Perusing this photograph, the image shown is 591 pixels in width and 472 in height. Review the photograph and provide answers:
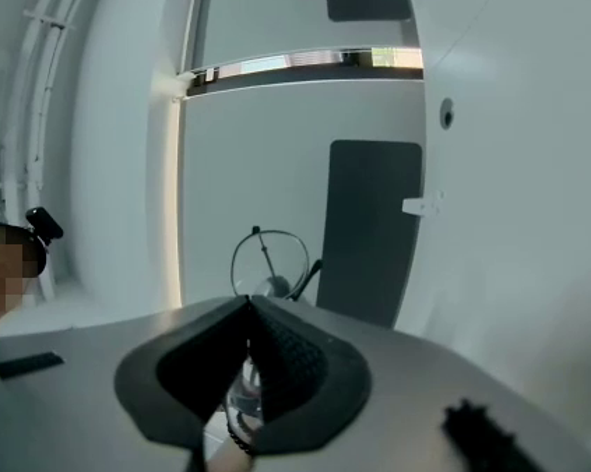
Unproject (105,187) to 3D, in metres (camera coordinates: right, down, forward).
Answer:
(-0.993, -0.213, 0.811)

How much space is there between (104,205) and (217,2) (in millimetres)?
1274

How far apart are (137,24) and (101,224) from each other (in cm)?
114.4

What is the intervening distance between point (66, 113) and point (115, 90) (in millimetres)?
802

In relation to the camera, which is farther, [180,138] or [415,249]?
[180,138]

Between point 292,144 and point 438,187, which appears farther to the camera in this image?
point 292,144

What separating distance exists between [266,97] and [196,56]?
0.500 metres

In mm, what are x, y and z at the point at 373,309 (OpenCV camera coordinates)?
(221, 208, 598)

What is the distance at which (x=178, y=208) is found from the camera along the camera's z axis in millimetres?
887

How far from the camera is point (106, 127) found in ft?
2.366

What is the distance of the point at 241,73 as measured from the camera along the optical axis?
757 mm

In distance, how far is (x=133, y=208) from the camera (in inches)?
30.35

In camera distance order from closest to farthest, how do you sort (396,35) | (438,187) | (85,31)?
(438,187)
(396,35)
(85,31)

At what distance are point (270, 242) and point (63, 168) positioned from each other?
167.5 centimetres

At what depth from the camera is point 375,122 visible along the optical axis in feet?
2.057

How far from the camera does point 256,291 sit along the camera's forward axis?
0.847 meters

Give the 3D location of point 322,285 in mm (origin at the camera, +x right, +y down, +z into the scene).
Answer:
(75, 139, 608)

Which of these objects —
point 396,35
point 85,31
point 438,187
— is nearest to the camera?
point 438,187

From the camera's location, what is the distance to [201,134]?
762 millimetres

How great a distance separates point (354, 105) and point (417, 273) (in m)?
0.543

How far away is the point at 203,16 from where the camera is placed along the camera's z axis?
63.4 cm

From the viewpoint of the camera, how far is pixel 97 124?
29.13 inches

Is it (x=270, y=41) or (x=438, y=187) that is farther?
(x=270, y=41)
